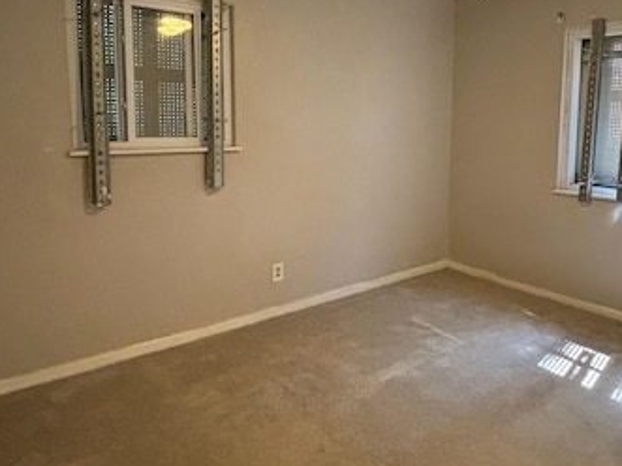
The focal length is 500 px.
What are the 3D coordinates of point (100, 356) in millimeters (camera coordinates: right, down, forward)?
(-1056, 607, 2893)

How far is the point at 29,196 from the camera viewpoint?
2.56m

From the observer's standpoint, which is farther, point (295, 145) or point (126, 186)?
point (295, 145)

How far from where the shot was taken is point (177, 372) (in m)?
2.77

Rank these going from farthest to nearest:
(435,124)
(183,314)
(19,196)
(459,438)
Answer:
(435,124) → (183,314) → (19,196) → (459,438)

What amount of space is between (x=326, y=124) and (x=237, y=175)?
2.36ft

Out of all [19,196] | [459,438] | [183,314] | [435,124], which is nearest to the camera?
[459,438]

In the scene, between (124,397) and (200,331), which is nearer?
(124,397)

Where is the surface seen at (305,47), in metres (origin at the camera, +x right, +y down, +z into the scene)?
(-0.02, -1.23, 3.18)

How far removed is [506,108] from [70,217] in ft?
9.62

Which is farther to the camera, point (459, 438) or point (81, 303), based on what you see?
point (81, 303)

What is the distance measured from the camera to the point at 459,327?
3124 millimetres

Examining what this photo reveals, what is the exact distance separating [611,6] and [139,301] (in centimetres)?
334

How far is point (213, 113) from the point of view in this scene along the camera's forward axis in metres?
2.89

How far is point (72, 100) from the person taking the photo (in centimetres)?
254

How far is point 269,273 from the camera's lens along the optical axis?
3.38 meters

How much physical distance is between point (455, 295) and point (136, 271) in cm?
215

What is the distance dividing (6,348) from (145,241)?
0.75 metres

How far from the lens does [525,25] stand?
130 inches

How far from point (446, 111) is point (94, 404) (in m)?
3.11

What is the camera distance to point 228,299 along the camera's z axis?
3246mm

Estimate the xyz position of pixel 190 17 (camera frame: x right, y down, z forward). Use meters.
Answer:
(-0.65, -1.22, 2.79)

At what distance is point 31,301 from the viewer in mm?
2671
